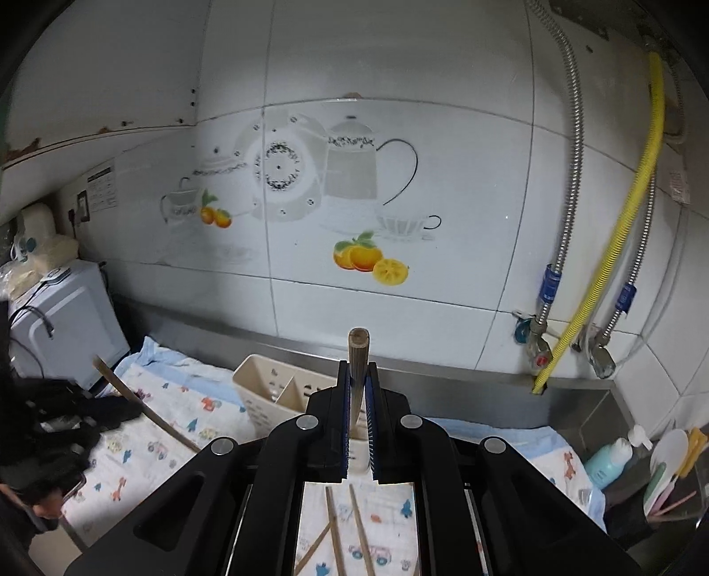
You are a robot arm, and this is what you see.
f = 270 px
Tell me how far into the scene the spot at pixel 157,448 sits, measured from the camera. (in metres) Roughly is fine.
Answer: By my estimate, the spot at pixel 157,448 is 0.33 m from the camera.
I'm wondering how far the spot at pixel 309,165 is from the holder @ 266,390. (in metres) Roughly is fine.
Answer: The holder @ 266,390 and the spot at pixel 309,165 sit about 0.32 m from each other.
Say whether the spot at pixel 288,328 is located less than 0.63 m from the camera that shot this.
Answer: yes
